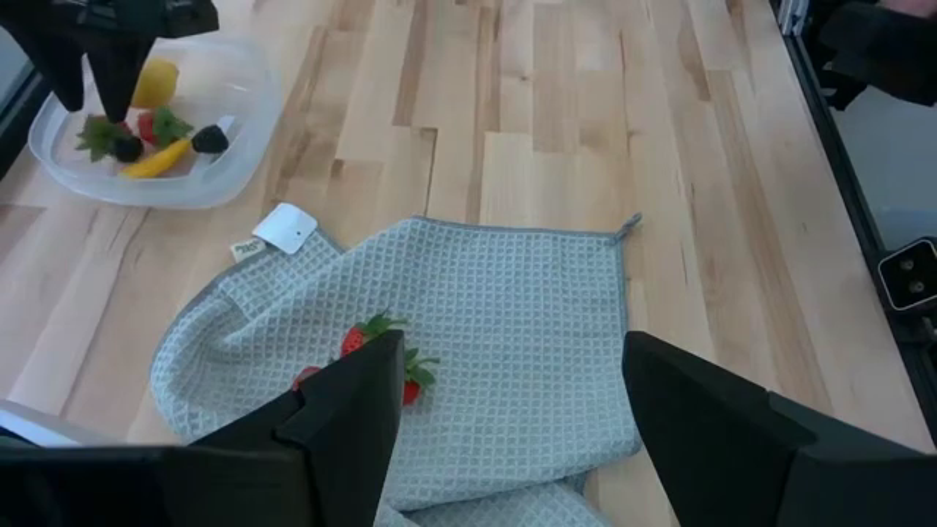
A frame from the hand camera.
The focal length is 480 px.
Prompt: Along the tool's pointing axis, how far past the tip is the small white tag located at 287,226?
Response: ~26.3 cm

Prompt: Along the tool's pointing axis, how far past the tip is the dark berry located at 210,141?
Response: ~30.7 cm

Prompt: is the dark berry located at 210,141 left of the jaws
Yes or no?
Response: yes

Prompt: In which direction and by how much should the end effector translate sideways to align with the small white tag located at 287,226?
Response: left by 15.6 cm

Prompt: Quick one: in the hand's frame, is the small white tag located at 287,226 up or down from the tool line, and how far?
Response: down by 4.1 cm

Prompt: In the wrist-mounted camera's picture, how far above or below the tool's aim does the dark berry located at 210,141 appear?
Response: up by 2.1 cm

